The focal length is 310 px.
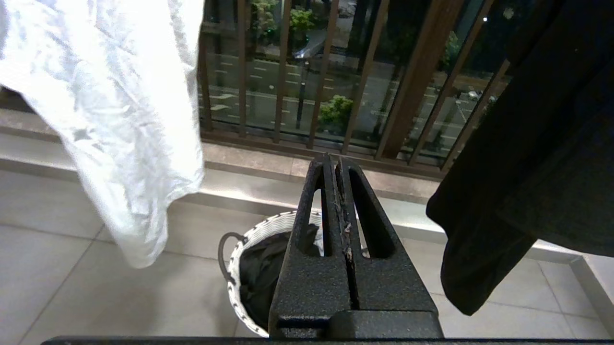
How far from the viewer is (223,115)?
113.7 centimetres

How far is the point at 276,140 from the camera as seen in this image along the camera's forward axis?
1148mm

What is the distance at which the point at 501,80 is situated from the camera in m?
0.917

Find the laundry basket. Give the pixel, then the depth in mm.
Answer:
(240,269), 818 mm

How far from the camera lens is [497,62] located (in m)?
0.891

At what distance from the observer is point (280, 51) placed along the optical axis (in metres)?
0.930

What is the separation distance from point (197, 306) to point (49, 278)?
50.2cm

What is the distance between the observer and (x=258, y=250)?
0.854 m

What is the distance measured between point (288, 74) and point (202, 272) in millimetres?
746

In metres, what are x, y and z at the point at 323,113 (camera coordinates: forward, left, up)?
(1.082, -0.044, 0.210)

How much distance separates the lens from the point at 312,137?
112.4 cm

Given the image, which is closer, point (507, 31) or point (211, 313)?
point (507, 31)

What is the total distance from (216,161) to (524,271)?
4.301 feet

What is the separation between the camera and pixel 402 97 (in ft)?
3.164

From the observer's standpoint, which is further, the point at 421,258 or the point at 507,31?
the point at 421,258

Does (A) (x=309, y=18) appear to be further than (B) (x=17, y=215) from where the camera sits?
No

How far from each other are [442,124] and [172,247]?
3.489 ft

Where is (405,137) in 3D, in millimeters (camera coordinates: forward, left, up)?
(1099, -335, 127)
